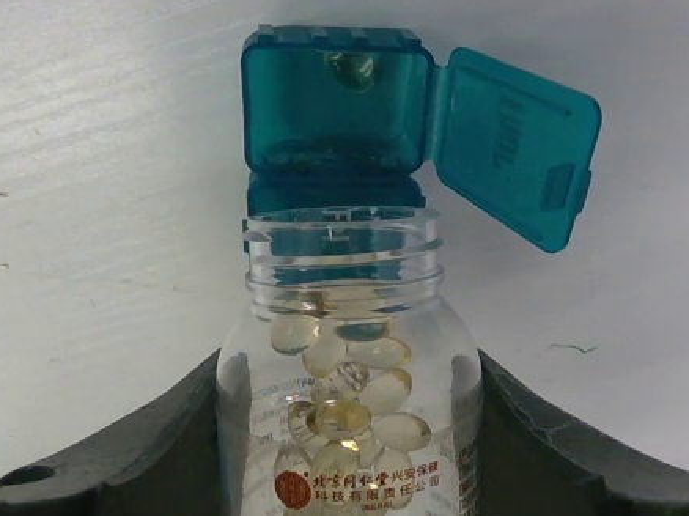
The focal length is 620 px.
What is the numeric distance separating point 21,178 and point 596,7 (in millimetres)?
141

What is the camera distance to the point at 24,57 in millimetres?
134

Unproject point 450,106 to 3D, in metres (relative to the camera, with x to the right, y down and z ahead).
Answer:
(0.021, -0.030, 0.123)

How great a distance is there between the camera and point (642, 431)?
0.744ft

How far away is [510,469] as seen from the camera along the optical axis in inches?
3.75

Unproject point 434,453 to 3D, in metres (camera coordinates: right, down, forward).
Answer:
(0.015, 0.033, 0.102)

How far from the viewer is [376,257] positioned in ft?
0.35

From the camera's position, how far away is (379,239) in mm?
107

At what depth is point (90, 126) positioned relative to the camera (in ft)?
0.47

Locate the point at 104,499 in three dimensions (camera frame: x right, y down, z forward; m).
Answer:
(-0.025, 0.025, 0.064)

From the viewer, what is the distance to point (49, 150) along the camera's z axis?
145mm

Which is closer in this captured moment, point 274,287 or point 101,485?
point 101,485

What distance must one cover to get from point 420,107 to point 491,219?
0.05 meters

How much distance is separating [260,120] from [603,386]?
0.15 metres

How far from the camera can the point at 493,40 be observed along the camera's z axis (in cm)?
14.3

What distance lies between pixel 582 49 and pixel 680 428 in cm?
15.9

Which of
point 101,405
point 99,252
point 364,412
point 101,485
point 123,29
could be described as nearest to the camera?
point 101,485

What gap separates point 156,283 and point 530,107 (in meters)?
0.11

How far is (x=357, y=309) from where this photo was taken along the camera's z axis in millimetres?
106

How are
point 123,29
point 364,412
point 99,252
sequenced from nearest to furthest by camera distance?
1. point 364,412
2. point 123,29
3. point 99,252

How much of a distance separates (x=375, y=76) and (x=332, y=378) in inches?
2.42

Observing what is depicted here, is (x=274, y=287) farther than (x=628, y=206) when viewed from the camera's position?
No

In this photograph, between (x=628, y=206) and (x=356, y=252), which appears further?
(x=628, y=206)
